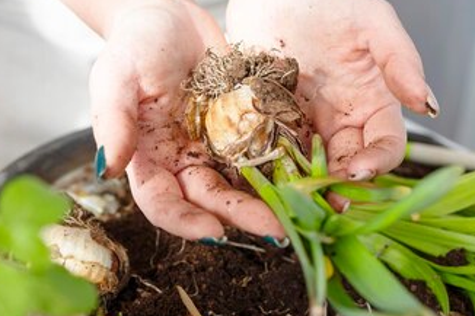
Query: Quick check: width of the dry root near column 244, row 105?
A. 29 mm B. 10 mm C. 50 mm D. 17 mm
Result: C.
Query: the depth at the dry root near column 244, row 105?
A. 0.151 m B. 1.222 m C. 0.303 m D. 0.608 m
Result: D.
